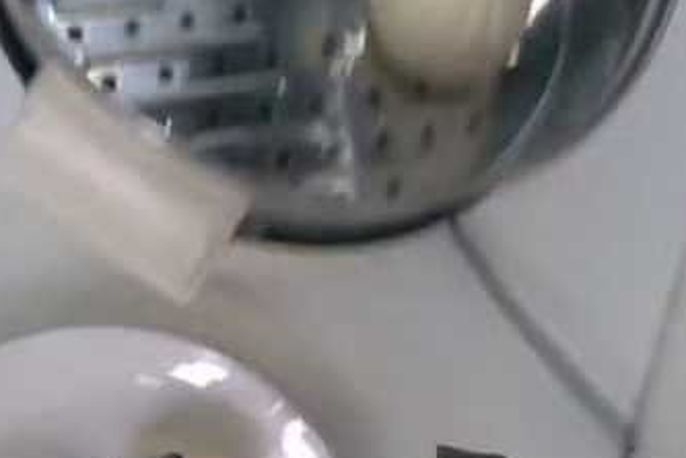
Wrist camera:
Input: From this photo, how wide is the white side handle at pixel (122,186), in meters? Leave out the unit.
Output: 0.043
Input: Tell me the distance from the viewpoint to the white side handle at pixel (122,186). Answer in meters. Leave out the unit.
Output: 0.239
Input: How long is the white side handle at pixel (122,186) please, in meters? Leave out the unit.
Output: 0.084
